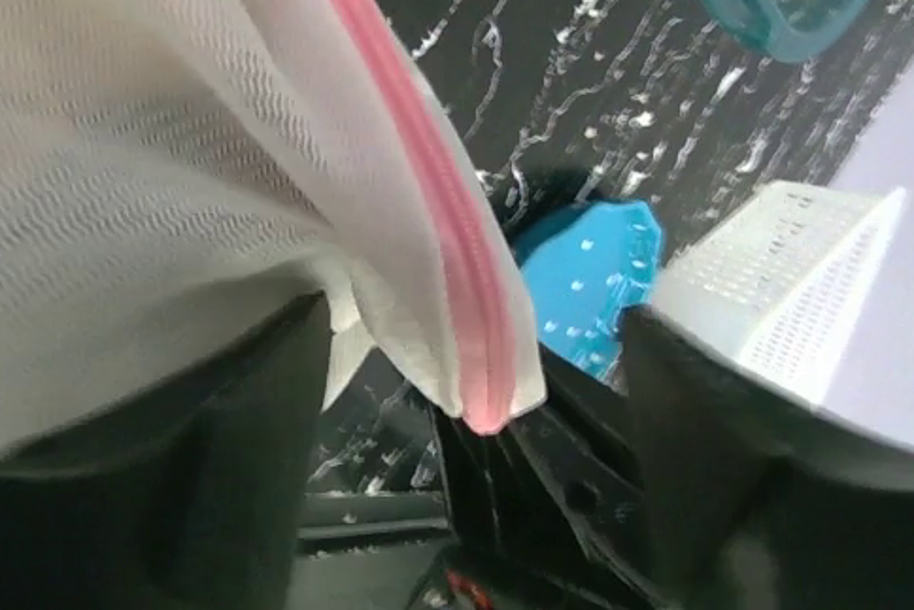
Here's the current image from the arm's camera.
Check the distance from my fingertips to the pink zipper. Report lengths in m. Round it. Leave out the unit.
0.02
